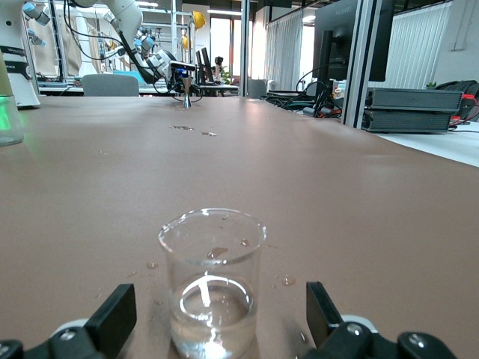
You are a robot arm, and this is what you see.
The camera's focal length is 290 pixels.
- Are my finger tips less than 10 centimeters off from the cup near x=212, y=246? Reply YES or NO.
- YES
